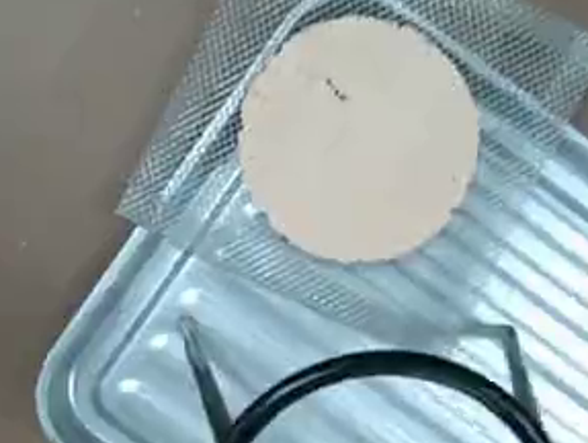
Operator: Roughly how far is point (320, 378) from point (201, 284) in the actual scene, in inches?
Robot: About 5.1 inches apart.
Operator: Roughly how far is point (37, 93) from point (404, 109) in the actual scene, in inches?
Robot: About 5.2 inches apart.
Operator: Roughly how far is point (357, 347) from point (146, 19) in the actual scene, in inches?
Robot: About 5.6 inches apart.
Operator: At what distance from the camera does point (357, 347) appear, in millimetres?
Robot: About 288 millimetres.
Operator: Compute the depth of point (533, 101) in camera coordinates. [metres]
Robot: Depth: 0.285 metres.
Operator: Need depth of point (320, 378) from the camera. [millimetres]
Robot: It's 164 millimetres away.
